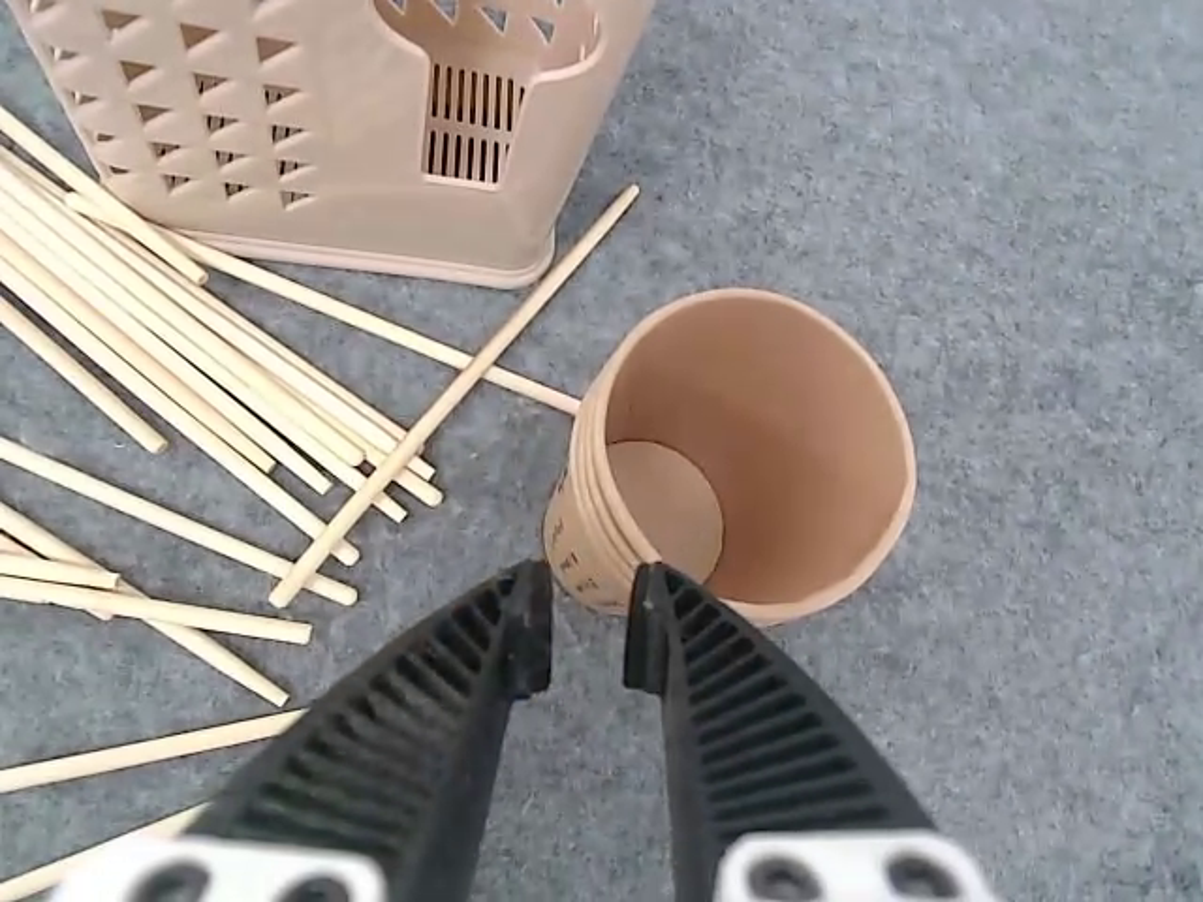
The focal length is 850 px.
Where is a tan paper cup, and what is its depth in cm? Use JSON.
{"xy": [741, 451], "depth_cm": 25.5}
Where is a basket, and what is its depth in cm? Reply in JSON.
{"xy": [386, 136], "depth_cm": 22.2}
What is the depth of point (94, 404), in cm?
24.9
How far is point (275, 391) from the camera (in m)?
0.259
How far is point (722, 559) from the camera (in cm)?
27.1
